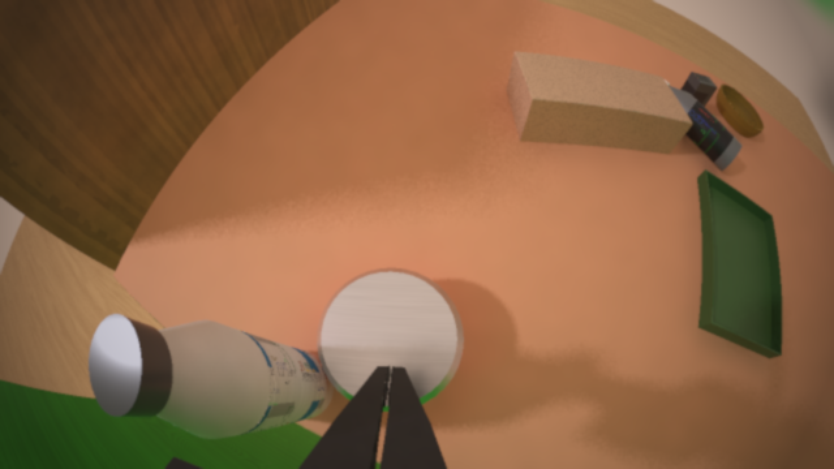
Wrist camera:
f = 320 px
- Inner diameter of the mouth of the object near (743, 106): 9.2 centimetres
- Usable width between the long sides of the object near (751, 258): 12.7 centimetres
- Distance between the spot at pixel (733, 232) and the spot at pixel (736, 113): 21.8 centimetres
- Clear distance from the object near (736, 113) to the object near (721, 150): 10.3 centimetres
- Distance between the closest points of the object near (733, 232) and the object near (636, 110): 4.3 centimetres
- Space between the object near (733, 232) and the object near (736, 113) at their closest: 15.4 centimetres
